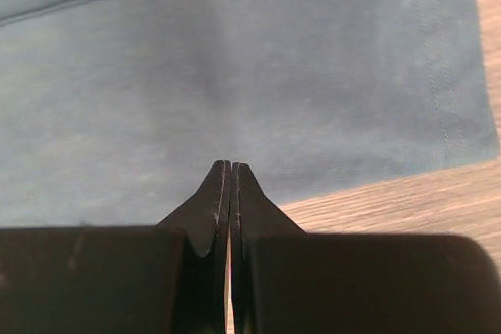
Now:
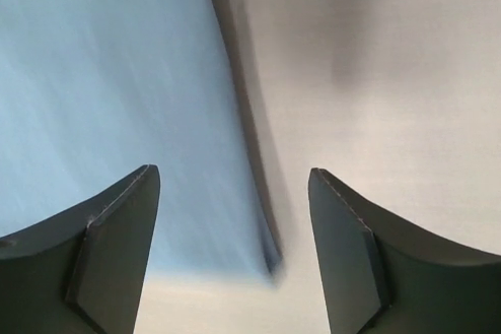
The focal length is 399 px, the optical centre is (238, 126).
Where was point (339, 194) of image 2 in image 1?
on the gripper
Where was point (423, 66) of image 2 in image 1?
out of view
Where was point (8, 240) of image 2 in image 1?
on the gripper
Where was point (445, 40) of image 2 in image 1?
out of view
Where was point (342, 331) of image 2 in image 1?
on the gripper
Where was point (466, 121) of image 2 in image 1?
out of view
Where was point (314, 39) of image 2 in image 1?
out of view
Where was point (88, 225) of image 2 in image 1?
on the gripper
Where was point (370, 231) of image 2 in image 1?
on the gripper
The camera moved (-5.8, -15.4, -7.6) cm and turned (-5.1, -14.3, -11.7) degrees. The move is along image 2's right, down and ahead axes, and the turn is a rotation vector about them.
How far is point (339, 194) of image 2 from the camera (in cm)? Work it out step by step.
In image 1: it moves with the camera, so can't triangulate
Depth ≈ 11.0 cm
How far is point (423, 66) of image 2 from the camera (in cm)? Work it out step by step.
In image 1: out of view, so can't triangulate
Depth ≈ 16.5 cm
